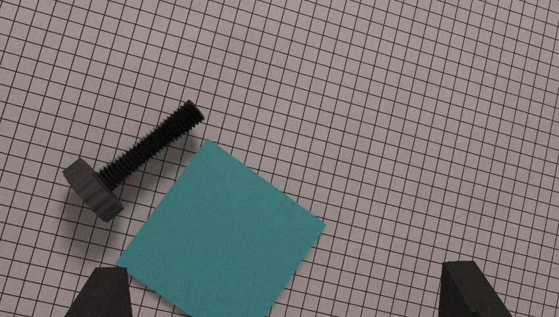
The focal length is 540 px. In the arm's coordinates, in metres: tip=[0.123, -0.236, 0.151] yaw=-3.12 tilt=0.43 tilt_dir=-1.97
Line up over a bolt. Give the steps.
Bolt: pixel (109, 177)
Going straight down, the gripper lands at: (231, 245)
Offset right in the picture ≈ -0.070 m
Offset up in the picture ≈ 0.042 m
Picture right, in the arm's axes = (cos(yaw), sin(yaw)) = (cos(-3.12), sin(-3.12)) = (-1.000, -0.022)
Picture up, in the arm's axes = (-sin(yaw), cos(yaw)) = (0.022, -1.000)
Move = offset right * picture right + offset up * picture up = -0.070 * (-1.000, -0.022) + 0.042 * (0.022, -1.000) = (0.071, -0.040) m
New position = tip + move = (0.123, -0.236) + (0.071, -0.040) = (0.194, -0.276) m
Distance to move = sqrt(0.071^2 + (-0.040)^2) = 0.081 m
Lined up before the move (within 0.02 m)? 0.081 >= 0.02, so no
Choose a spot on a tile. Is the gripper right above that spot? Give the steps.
Tile: pixel (221, 240)
Going straight down, the gripper lands at: (231, 245)
Offset right in the picture ≈ -0.006 m
Offset up in the picture ≈ 0.003 m
Picture right, in the arm's axes = (cos(yaw), sin(yaw)) = (cos(-3.12), sin(-3.12)) = (-1.000, -0.022)
Picture up, in the arm's axes = (-sin(yaw), cos(yaw)) = (0.022, -1.000)
Move = offset right * picture right + offset up * picture up = -0.006 * (-1.000, -0.022) + 0.003 * (0.022, -1.000) = (0.006, -0.003) m
New position = tip + move = (0.123, -0.236) + (0.006, -0.003) = (0.129, -0.239) m
Distance to move = sqrt(0.006^2 + (-0.003)^2) = 0.007 m
Lined up (within 0.02 m)? 0.007 < 0.02, so yes
